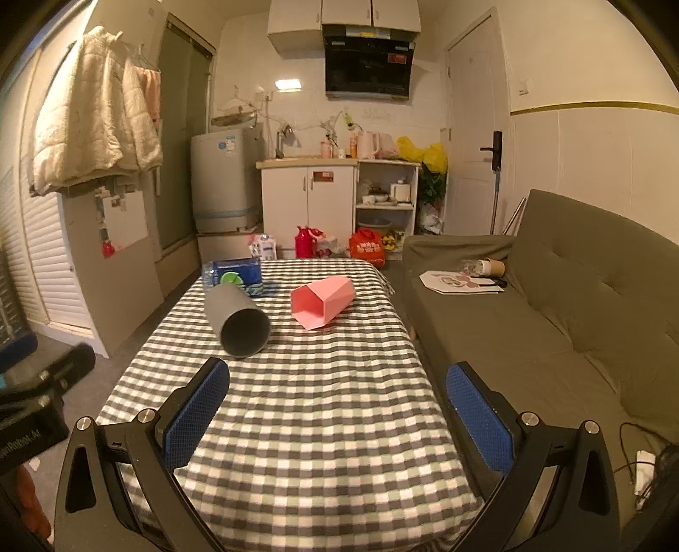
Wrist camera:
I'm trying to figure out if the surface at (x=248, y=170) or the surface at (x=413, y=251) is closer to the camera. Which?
the surface at (x=413, y=251)
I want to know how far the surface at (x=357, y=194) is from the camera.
200 cm
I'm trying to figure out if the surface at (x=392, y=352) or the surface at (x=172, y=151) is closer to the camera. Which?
the surface at (x=392, y=352)
